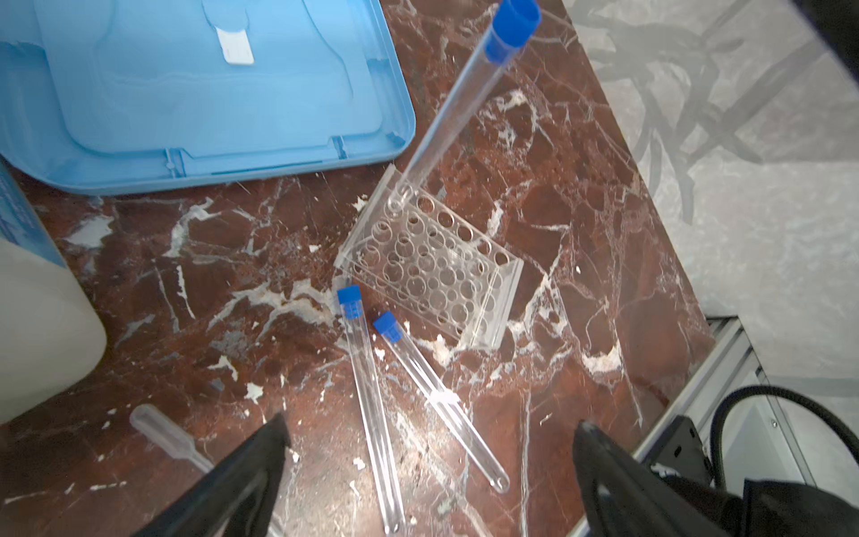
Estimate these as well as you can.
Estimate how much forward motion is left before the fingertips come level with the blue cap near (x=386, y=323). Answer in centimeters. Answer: 11.7 cm
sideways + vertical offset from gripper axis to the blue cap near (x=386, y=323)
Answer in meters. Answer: 0.028 m to the left, 0.044 m down
